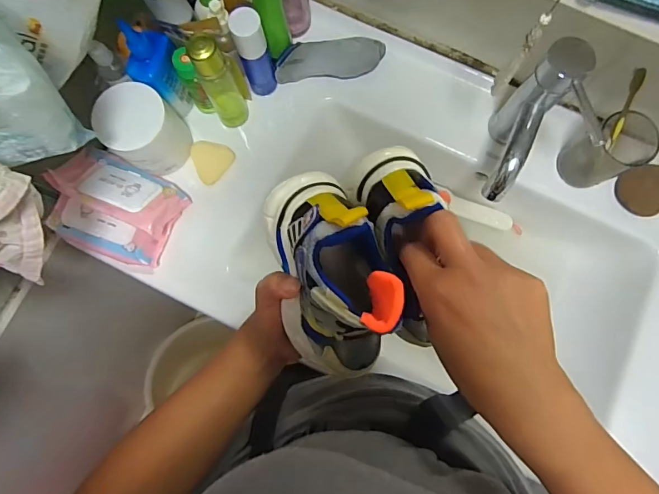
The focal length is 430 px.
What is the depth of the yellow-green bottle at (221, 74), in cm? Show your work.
Opposite edges: (195, 34), (240, 127)
Actual size ≈ 13.2 cm
Apparent size = √((240 − 195)² + (127 − 34)²) = 103 px
Distance = focal length × actual size / apparent size = 430 × 13.2 / 103 = 55.1 cm
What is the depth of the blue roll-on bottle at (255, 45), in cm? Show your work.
Opposite edges: (239, 6), (265, 95)
Actual size ≈ 12.3 cm
Apparent size = √((265 − 239)² + (95 − 6)²) = 93 px
Distance = focal length × actual size / apparent size = 430 × 12.3 / 93 = 56.9 cm
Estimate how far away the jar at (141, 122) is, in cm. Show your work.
Opposite edges: (103, 91), (180, 168)
Actual size ≈ 14.4 cm
Apparent size = √((180 − 103)² + (168 − 91)²) = 109 px
Distance = focal length × actual size / apparent size = 430 × 14.4 / 109 = 56.8 cm
